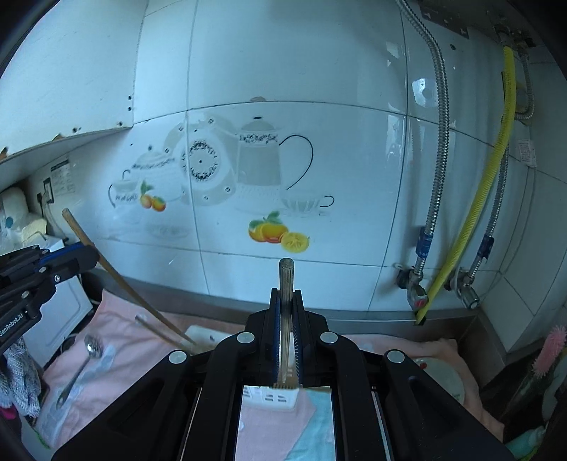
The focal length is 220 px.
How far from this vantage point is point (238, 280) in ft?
1.34

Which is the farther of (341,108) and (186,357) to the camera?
(341,108)

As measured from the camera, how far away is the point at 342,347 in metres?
0.07

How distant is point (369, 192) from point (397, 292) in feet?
0.68

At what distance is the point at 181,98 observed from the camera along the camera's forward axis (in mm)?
264

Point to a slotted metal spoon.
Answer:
(80, 369)

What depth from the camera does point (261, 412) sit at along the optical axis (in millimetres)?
309

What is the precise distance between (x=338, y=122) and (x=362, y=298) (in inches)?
12.27

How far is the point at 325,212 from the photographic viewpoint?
12.76 inches

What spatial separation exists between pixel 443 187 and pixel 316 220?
0.22 meters

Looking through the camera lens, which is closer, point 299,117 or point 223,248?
point 299,117

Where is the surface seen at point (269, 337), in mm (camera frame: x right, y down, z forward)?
(-5, 38, 80)

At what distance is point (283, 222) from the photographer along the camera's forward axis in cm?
34.1

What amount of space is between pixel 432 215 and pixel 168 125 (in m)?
0.43

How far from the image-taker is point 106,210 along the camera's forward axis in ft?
1.25

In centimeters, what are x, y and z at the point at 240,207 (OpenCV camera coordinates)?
(-6.8, -5.3, 34.0)

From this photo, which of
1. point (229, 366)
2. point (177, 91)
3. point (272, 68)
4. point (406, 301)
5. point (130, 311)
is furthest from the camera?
point (130, 311)

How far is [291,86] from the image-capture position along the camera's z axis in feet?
0.81
